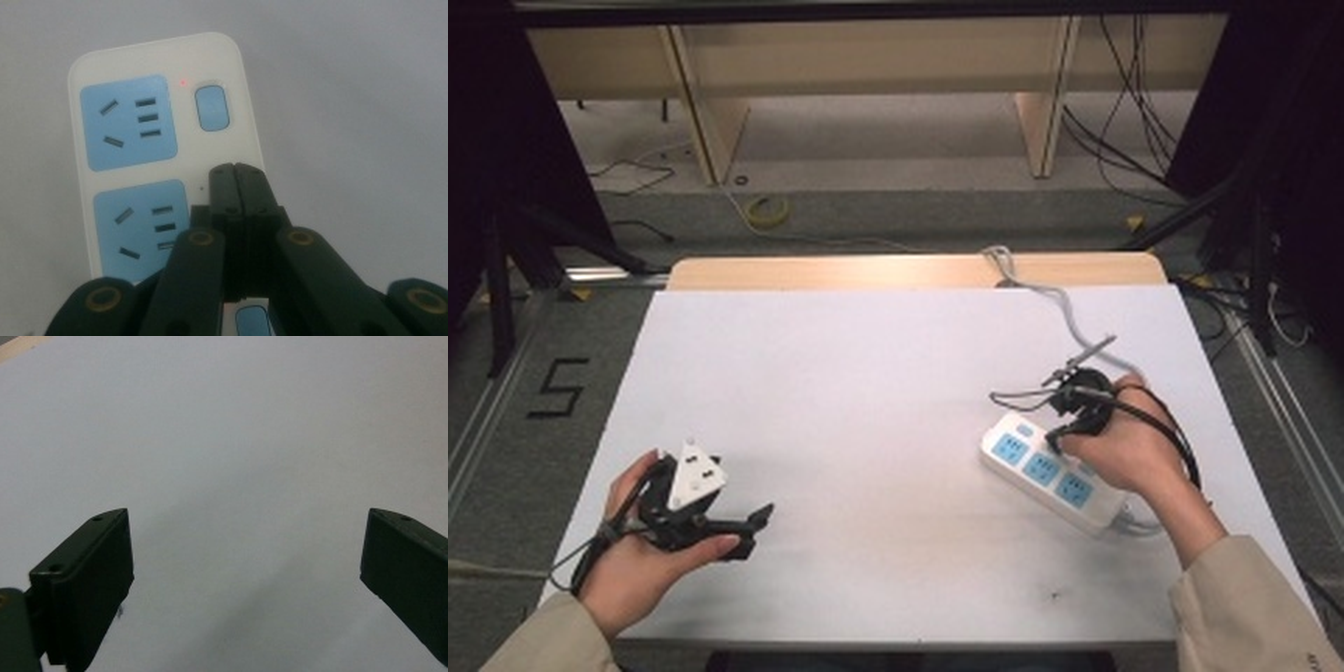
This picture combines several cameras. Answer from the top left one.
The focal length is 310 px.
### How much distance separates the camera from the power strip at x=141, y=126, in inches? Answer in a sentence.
Measured from the camera, the power strip at x=141, y=126 is 4.6 in away.

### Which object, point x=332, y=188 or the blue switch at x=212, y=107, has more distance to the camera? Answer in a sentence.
In terms of distance to the camera, between point x=332, y=188 and the blue switch at x=212, y=107 the larger belongs to point x=332, y=188.

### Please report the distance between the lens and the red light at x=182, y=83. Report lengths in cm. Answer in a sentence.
The distance from the camera to the red light at x=182, y=83 is 12.0 cm.

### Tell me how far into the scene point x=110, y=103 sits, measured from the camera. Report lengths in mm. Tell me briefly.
From the lens, point x=110, y=103 is about 116 mm away.

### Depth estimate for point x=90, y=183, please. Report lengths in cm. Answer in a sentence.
In this image, the depth of point x=90, y=183 is roughly 11.1 cm.

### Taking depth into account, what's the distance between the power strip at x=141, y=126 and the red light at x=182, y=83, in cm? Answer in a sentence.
In the real scene, the power strip at x=141, y=126 and the red light at x=182, y=83 are separated by 2.4 cm, point to point.

